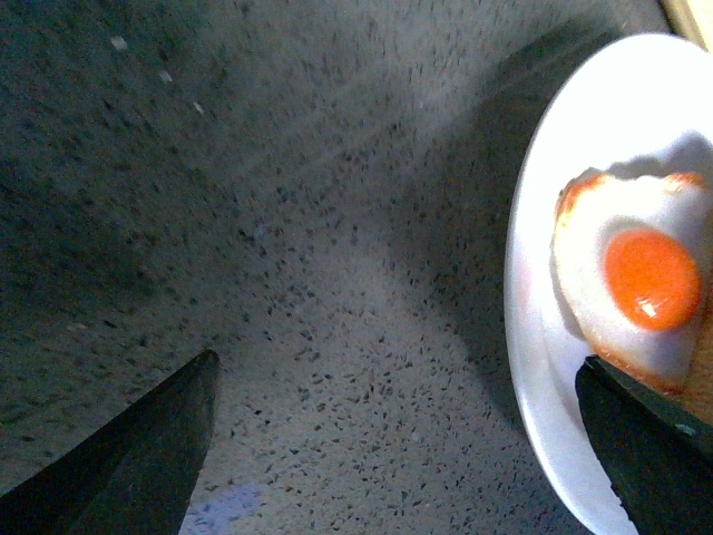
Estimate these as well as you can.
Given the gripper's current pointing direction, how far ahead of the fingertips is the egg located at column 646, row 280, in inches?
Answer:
2.7 in from the fingertips.
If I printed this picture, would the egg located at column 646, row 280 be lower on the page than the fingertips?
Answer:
No.
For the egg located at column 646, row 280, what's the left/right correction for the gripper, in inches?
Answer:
That's 4.1 in right.
